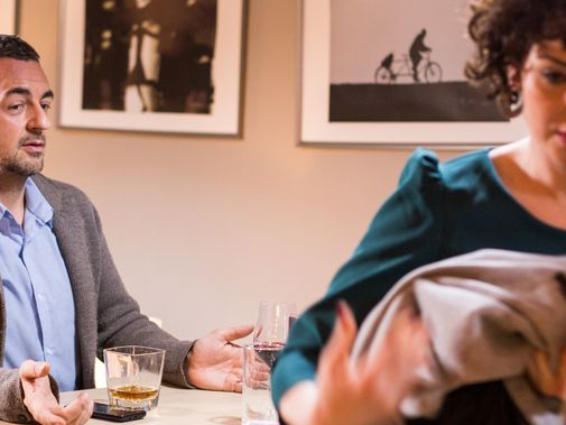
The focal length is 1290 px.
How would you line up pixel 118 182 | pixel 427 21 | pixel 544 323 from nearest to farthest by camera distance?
pixel 544 323 < pixel 427 21 < pixel 118 182

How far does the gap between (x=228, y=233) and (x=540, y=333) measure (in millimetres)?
3478

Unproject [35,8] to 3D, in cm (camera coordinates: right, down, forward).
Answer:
(-102, -84, 531)

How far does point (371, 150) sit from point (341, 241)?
32cm

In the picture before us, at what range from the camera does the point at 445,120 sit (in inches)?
160

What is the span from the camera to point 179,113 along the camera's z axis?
4.78 metres

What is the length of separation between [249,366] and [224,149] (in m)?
2.38

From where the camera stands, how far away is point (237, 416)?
2.56m

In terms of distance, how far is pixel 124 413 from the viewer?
8.12 feet

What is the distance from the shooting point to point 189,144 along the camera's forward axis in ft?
15.7

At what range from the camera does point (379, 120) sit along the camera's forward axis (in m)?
4.23

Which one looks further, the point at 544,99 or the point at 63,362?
the point at 63,362

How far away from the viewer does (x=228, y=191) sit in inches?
184

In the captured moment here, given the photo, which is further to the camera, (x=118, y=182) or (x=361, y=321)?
(x=118, y=182)

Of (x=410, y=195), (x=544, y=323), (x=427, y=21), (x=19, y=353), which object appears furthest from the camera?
(x=427, y=21)

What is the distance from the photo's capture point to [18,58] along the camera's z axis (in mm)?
3042

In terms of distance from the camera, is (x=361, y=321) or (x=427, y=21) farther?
(x=427, y=21)

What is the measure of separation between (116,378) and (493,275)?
4.57ft

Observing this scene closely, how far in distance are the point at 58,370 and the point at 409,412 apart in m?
1.76

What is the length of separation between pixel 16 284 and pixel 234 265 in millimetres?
1859

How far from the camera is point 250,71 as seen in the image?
4606 millimetres

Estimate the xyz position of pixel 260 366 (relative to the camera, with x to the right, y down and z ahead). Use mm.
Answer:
(-41, 279, 2348)

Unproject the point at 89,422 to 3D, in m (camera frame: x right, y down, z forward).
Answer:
(-0.37, 0.40, 2.45)
